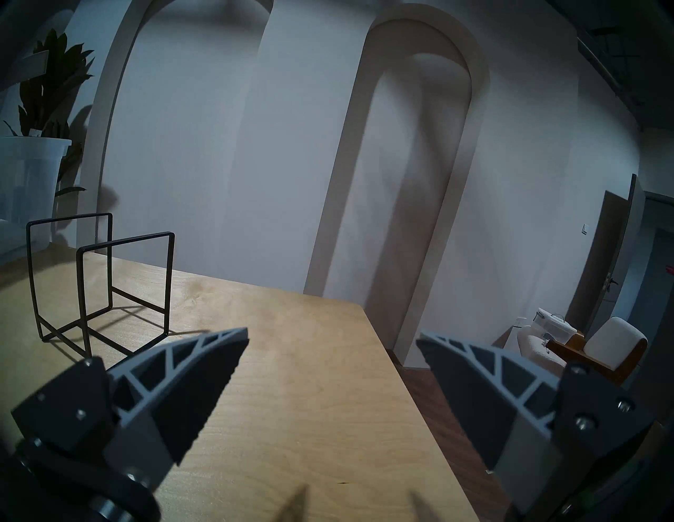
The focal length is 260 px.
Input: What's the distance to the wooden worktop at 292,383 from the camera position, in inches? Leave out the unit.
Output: 11.8
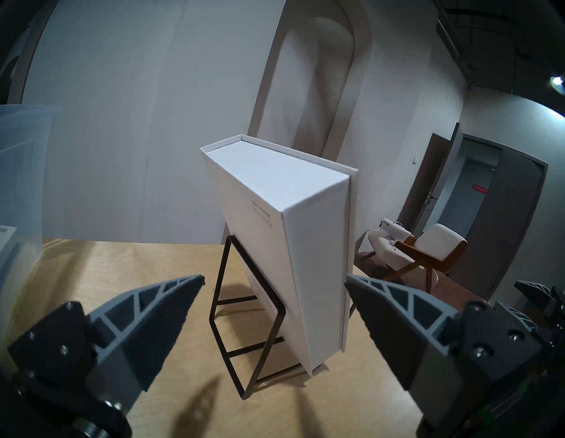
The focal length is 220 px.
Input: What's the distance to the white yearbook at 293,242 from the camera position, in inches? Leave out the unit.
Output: 4.1
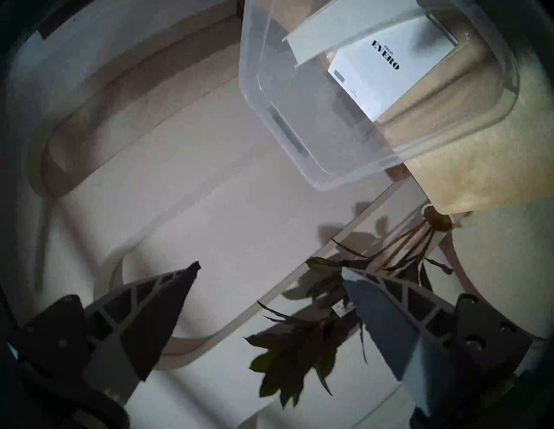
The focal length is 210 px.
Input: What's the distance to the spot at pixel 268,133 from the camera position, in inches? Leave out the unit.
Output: 52.8
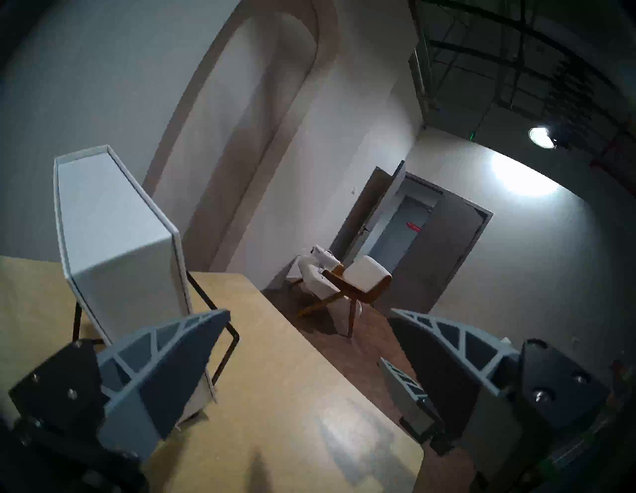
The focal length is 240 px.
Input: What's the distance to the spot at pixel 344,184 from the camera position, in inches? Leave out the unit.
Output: 113.4
